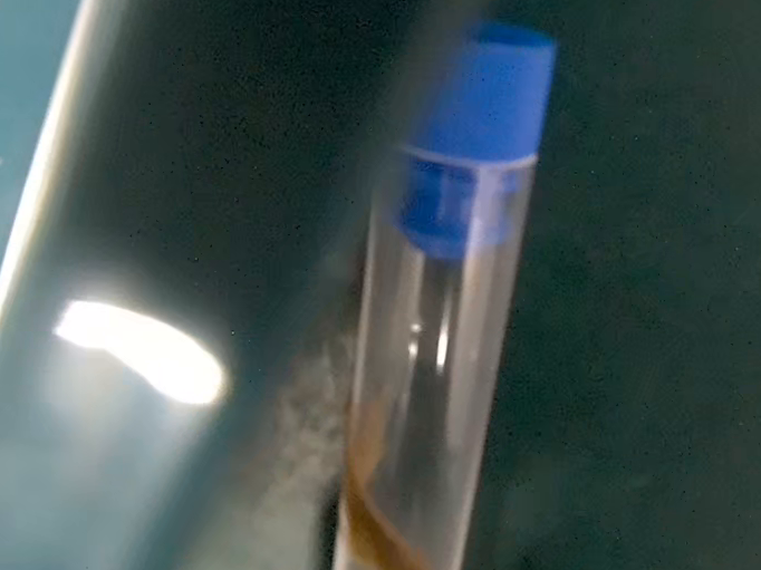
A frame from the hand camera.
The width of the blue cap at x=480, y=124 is 0.4 inches.
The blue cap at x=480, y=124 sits 2.9 inches from the camera.
